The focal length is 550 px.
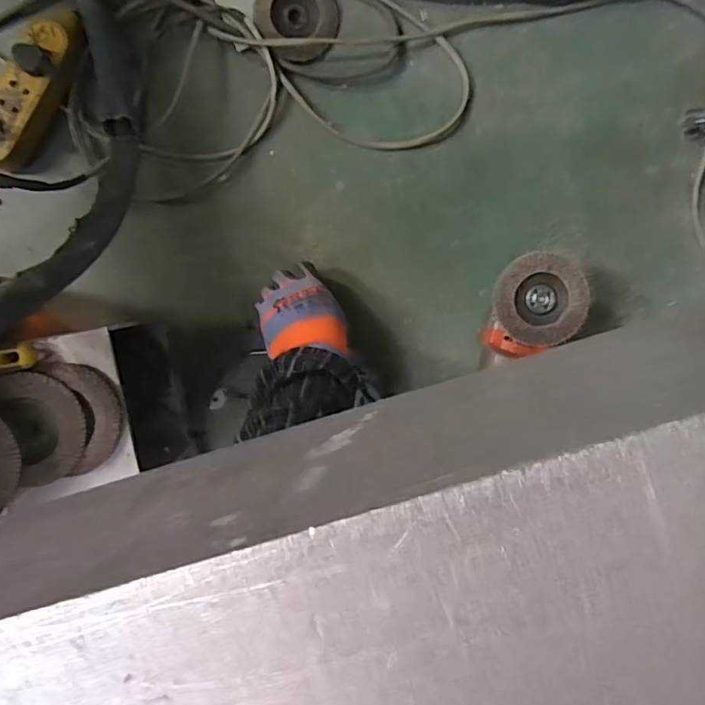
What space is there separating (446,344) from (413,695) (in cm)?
55.1

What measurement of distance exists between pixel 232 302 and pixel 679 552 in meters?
0.57

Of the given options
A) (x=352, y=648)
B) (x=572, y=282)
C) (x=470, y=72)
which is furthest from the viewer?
(x=470, y=72)

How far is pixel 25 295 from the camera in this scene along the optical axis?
42.3 cm

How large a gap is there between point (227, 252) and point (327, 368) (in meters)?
0.23

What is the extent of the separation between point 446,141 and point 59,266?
440 mm

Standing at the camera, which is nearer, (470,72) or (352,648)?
(352,648)

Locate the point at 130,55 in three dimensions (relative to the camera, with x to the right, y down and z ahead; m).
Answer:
(-0.254, -0.340, 0.606)

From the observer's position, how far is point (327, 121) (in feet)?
2.06

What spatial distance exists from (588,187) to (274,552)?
648 millimetres

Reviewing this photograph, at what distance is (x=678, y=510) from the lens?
122mm

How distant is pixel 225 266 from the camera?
0.65 metres

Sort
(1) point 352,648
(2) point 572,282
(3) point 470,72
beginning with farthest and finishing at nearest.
(3) point 470,72 > (2) point 572,282 > (1) point 352,648

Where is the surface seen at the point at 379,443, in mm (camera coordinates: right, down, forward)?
(8, 27, 166)

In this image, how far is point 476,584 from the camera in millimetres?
123

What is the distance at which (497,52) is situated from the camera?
624 millimetres

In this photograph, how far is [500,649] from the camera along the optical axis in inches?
4.91

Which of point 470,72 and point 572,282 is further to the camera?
point 470,72

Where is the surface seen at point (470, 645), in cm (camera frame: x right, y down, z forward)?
(2.6, 6.4, 12.5)

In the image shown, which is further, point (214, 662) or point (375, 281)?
point (375, 281)

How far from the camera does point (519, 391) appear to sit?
0.575 ft

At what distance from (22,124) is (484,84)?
529 mm

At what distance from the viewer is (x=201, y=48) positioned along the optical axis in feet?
2.00
